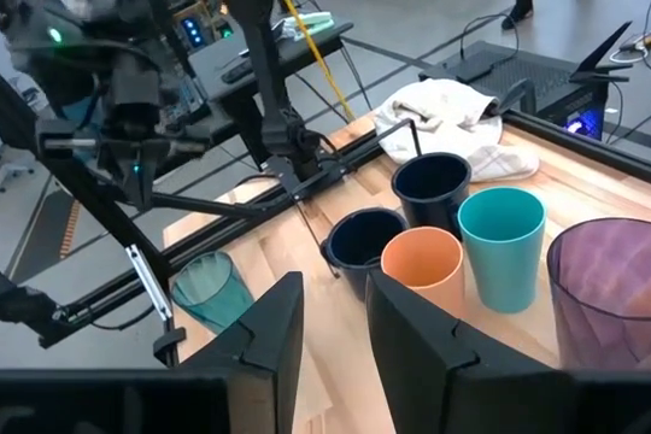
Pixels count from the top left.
Query: What's the straight-line gap from fingertip to the teal cup at pixel x=503, y=211?
[A] 36.4 cm
[B] 20.6 cm
Result: [A] 36.4 cm
Query: The orange cup at pixel x=422, y=257 - right of the hand or not?
[A] No
[B] Yes
Result: [B] Yes
Query: To grab the navy mug at pixel x=367, y=229, do I steer left or right?
[A] left
[B] right
Result: [B] right
Query: Teleop check — nudging the hand 40 cm forward, would it still be short of the purple tumbler at pixel x=617, y=258?
[A] Yes
[B] No
Result: [B] No
Query: After going 20 cm forward, am I still short of the orange cup at pixel x=422, y=257?
[A] No
[B] Yes
Result: [B] Yes
Query: What is the remaining forward travel for the fingers to reach the navy mug at pixel x=367, y=229?
[A] 103.8 cm
[B] 39.0 cm
[C] 169.2 cm
[D] 63.6 cm
Result: [B] 39.0 cm
Query: hmm, the purple tumbler at pixel x=617, y=258... left of my hand or right?
[A] left
[B] right
Result: [B] right
